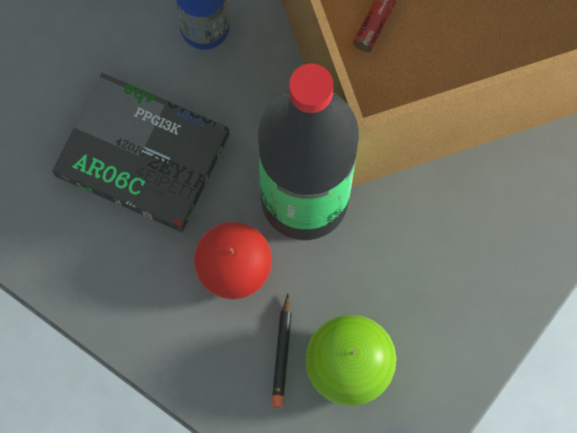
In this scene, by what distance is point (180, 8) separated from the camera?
4.498 ft

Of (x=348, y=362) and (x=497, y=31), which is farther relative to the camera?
(x=497, y=31)

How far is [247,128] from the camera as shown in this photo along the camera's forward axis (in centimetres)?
142.8

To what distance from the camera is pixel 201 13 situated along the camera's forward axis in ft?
4.470

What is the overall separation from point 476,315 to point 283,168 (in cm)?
26.4

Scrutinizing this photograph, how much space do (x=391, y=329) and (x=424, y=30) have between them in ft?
0.885

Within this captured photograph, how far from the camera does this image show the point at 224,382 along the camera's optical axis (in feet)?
4.506

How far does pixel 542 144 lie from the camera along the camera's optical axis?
4.679 ft

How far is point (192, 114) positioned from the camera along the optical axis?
140.9 centimetres

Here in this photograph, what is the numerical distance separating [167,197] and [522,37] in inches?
13.59

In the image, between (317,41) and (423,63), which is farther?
(423,63)

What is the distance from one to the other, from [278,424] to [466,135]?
0.948 ft

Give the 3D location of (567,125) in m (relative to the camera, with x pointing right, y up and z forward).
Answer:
(0.244, 0.079, 1.430)

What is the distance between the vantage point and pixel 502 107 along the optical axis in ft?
4.371

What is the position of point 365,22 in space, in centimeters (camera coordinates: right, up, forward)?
(6.7, 17.0, 143.3)

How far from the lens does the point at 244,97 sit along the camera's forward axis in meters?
1.435

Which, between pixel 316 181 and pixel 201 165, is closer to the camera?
pixel 316 181
